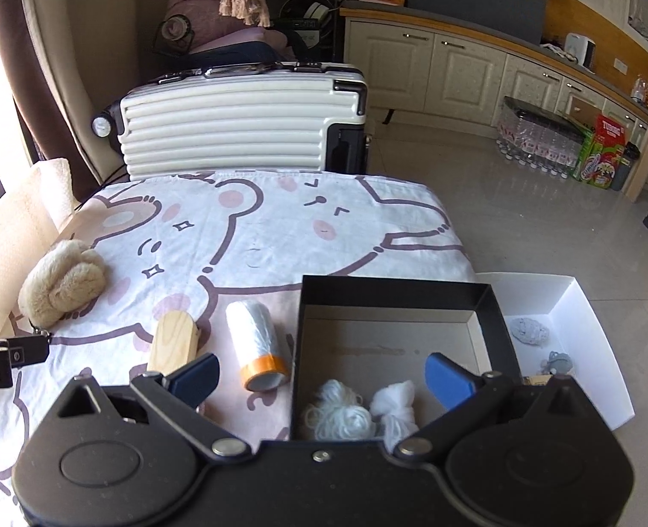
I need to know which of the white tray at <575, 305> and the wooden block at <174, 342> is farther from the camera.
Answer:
the white tray
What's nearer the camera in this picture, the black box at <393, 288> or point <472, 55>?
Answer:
the black box at <393, 288>
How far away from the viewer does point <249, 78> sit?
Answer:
roughly 476 millimetres
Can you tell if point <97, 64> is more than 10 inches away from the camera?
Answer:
yep
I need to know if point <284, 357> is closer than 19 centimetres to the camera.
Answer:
nope
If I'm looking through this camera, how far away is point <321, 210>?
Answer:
roughly 502 millimetres
